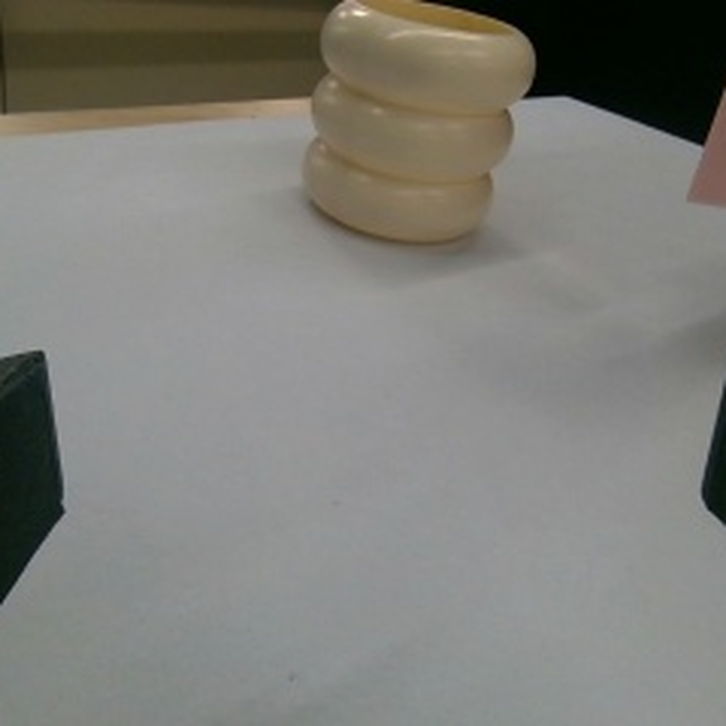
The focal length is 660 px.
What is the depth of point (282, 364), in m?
0.238
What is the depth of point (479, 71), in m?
0.284
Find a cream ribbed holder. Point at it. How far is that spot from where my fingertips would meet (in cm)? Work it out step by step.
Where the fingertips would meet: pixel (369, 374), depth ≈ 11.2 cm
Cream ribbed holder: pixel (431, 65), depth ≈ 28.1 cm
Forward = object depth - fingertip depth = 28.1 - 11.2 = 16.9 cm
Right of the fingertips ≈ 4.1 cm
Down from the fingertips ≈ -13.0 cm
Total distance = √(forward² + right² + down²) = √(16.9² + 4.1² + (-13.0)²) = 21.7 cm
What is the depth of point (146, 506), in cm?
17.7
